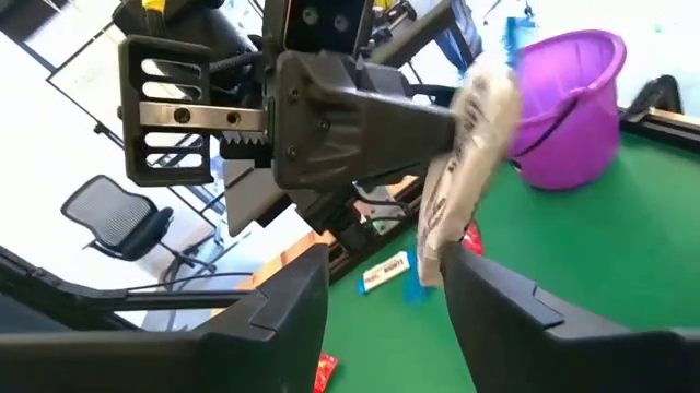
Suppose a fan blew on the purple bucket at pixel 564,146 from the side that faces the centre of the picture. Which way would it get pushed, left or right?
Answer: right
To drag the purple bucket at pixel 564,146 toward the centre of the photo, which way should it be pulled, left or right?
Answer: left
